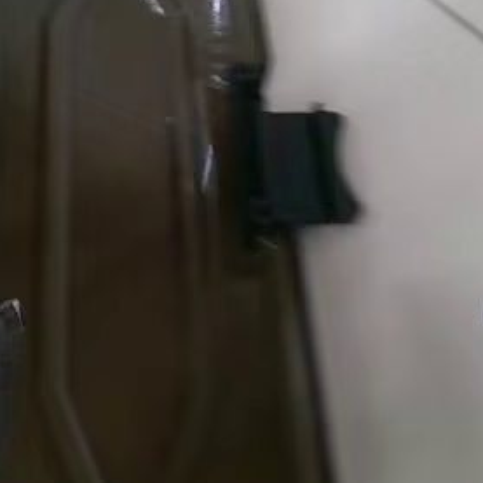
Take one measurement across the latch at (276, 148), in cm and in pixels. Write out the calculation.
Actual size ≈ 2.6 cm
Edges: (237, 153), (336, 141)
Size in pixels = √((336 − 237)² + (153 − 141)²) = 100 px
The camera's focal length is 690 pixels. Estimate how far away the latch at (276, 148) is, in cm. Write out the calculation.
Distance = focal length × actual size / size in pixels = 690 × 2.6 / 100 = 17.9 cm
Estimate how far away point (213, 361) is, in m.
0.147
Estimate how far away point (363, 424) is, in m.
0.138
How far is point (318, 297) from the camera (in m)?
0.155
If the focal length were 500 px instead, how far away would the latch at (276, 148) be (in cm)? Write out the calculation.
Distance = focal length × actual size / size in pixels = 500 × 2.6 / 100 = 13.0 cm
